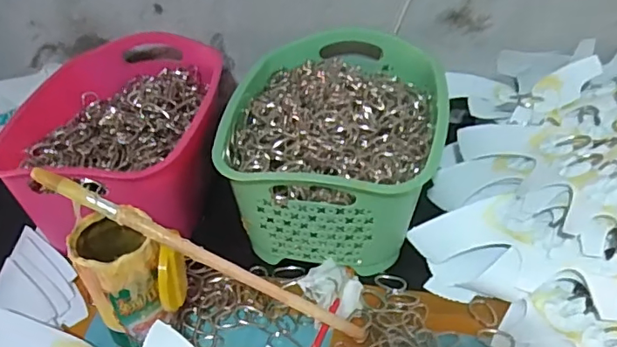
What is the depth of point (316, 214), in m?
0.50
